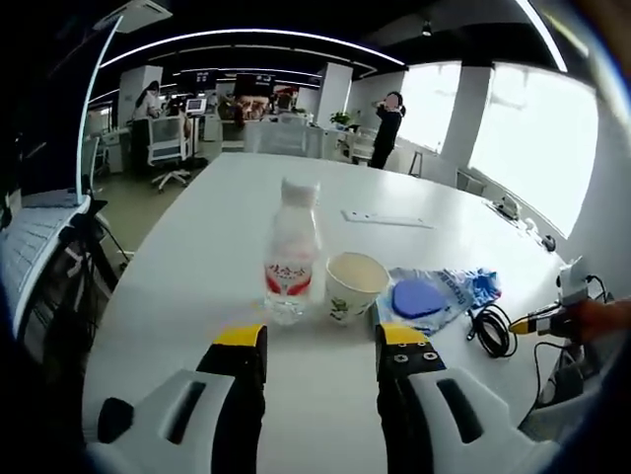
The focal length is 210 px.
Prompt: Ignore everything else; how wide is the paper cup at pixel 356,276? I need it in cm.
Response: That'd be about 6.8 cm.

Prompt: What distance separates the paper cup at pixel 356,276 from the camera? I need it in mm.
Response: It's 258 mm away.

